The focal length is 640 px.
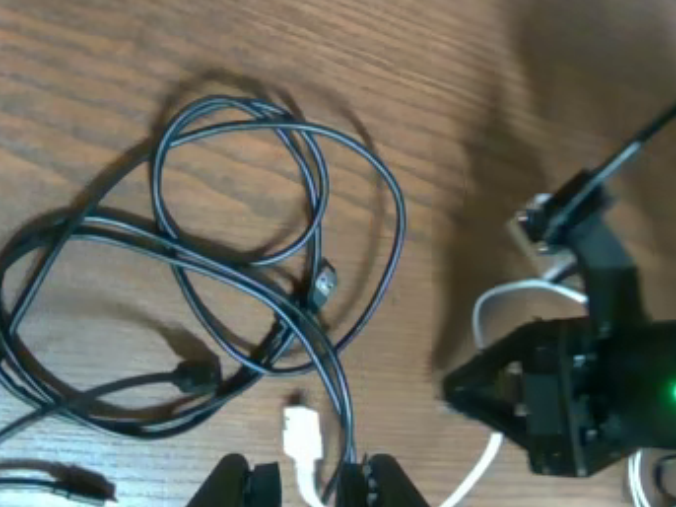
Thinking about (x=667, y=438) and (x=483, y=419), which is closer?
(x=667, y=438)

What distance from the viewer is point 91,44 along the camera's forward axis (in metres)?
0.285

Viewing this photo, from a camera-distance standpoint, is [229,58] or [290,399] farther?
[290,399]

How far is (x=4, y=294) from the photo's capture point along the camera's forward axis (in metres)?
0.277

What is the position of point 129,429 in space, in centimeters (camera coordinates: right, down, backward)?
(-10.2, 8.5, -30.6)

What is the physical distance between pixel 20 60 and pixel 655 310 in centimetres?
44.1

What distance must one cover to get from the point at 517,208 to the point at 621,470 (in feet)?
0.733

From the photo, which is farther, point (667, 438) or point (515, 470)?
point (515, 470)

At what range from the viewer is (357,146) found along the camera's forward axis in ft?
1.017

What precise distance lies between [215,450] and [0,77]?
20.5 centimetres

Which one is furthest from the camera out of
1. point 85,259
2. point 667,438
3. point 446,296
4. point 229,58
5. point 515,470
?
point 515,470

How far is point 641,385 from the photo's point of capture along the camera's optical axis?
268 mm

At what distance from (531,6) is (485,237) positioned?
144 millimetres

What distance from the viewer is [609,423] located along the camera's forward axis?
0.279 metres

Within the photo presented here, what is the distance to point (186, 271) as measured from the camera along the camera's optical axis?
1.031 ft

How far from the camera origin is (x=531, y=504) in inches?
17.24

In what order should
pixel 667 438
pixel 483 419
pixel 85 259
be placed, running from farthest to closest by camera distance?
pixel 483 419 → pixel 85 259 → pixel 667 438

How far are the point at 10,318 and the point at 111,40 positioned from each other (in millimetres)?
133

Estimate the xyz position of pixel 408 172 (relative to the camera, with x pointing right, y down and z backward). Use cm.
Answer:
(4.0, -4.6, -36.9)

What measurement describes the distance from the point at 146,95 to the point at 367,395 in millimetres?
202

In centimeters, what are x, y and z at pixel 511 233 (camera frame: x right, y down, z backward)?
(10.8, -1.2, -40.8)

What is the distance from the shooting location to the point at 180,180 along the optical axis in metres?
0.309

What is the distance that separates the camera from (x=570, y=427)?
27.3cm
